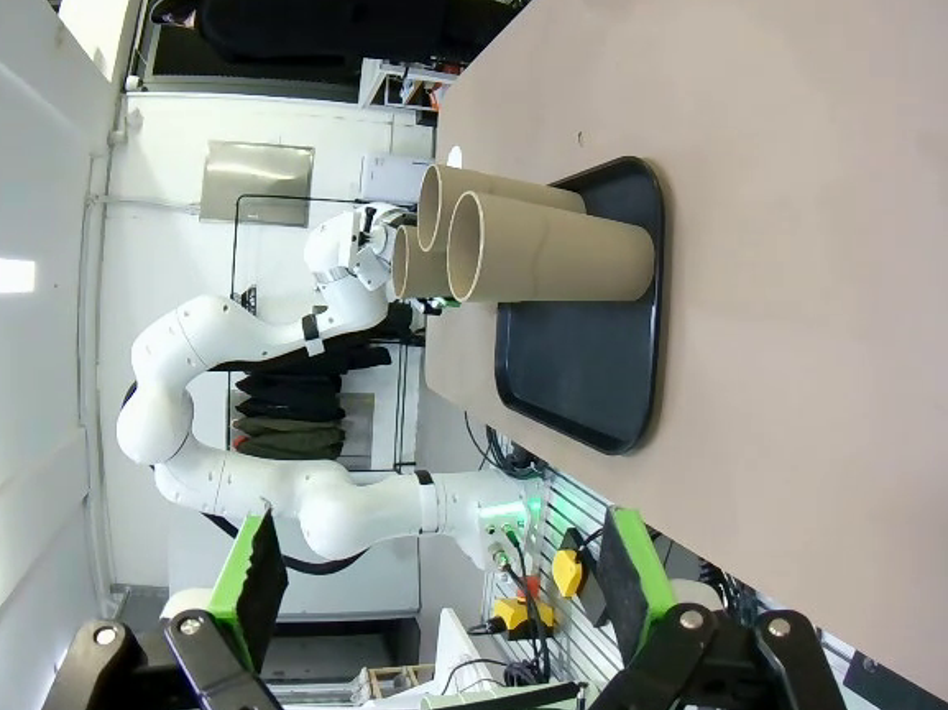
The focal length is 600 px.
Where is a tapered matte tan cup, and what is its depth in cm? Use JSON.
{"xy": [515, 250], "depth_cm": 42.0}
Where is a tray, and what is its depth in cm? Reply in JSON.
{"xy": [577, 364], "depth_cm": 59.3}
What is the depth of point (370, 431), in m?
4.370
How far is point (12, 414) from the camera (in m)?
2.575
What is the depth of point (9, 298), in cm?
245.6
